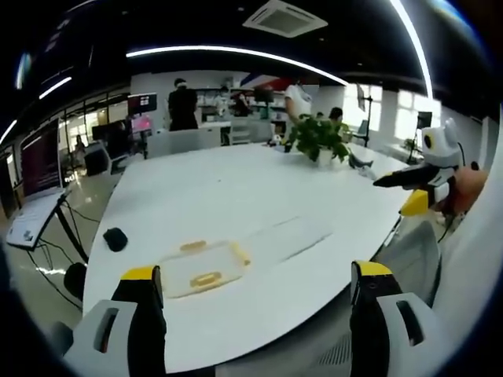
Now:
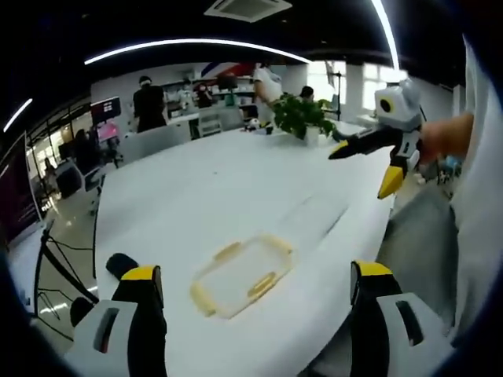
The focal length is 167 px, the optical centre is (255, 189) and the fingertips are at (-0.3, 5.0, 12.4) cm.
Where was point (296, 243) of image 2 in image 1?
[256, 257]
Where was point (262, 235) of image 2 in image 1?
[229, 241]
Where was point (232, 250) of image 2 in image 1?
[197, 246]
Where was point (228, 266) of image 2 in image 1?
[189, 259]
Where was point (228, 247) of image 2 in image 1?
[193, 243]
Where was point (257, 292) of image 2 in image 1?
[200, 285]
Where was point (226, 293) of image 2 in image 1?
[178, 278]
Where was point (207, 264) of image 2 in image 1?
[174, 252]
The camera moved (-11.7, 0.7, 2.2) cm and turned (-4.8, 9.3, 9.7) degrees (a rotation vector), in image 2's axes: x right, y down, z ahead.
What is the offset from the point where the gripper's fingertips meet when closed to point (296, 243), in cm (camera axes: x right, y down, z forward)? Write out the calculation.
Match in image 1: (256, 257)
Lens distortion: small
Corrected for the turn = (256, 257) rotated by (4.8, -9.3, -9.7) degrees = (239, 243)
Shift in x = 239 − 296 = -57 px
Pixels from centre = 239 − 255 = -16 px
Depth = (focal length × move right − pixels from centre × move ahead) / shift = (167 × (-11.7) − (-16) × 2.2) / (-57) = (-1953.9 − (-35.2)) / (-57) = -1918.7 / (-57) = 33.7 cm
Right of the camera ≈ 8.8 cm
Down from the camera ≈ 11.8 cm
From the fingertips = (right, down, depth) − fingertips = (8.8, 11.8, 33.7) − (-0.3, 5.0, 12.4) = (9.1, 6.8, 21.3) cm
Would the fingertips close on that exact spot? no
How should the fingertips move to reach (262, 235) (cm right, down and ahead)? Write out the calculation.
Match in image 1: (229, 241)
Lens distortion: small
Corrected for the turn = (229, 241) rotated by (4.8, -9.3, -9.7) degrees = (210, 234)
Shift in x = 210 − 262 = -52 px
Pixels from centre = 210 − 255 = -45 px
Depth = (focal length × move right − pixels from centre × move ahead) / shift = (167 × (-11.7) − (-45) × 2.2) / (-52) = (-1953.9 − (-99)) / (-52) = -1854.9 / (-52) = 35.7 cm
Right of the camera ≈ 1.3 cm
Down from the camera ≈ 10.1 cm
From the fingertips = (right, down, depth) − fingertips = (1.3, 10.1, 35.7) − (-0.3, 5.0, 12.4) = (1.6, 5.1, 23.3) cm
Would the fingertips close on that exact spot? no
